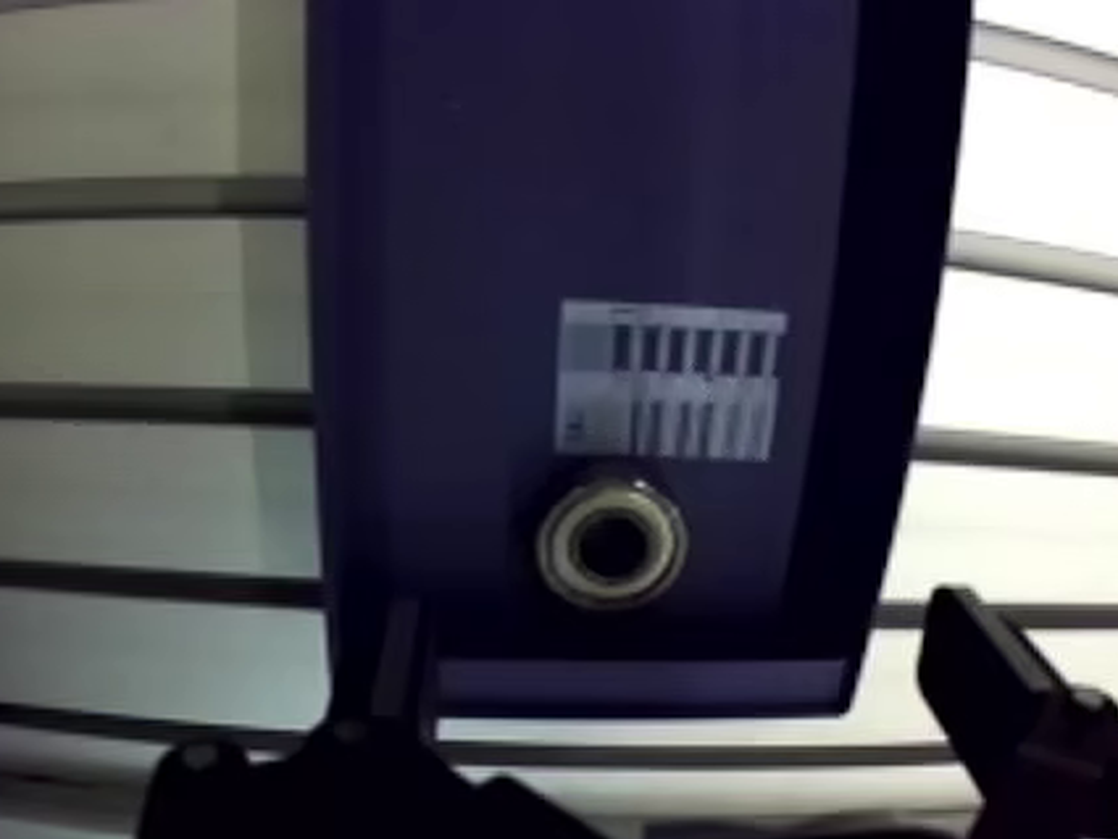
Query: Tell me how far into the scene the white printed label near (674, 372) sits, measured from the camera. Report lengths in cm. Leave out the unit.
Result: 22.0
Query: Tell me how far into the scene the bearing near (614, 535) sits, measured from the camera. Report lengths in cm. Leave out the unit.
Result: 23.2
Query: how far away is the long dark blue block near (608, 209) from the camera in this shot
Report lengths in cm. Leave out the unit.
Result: 20.4
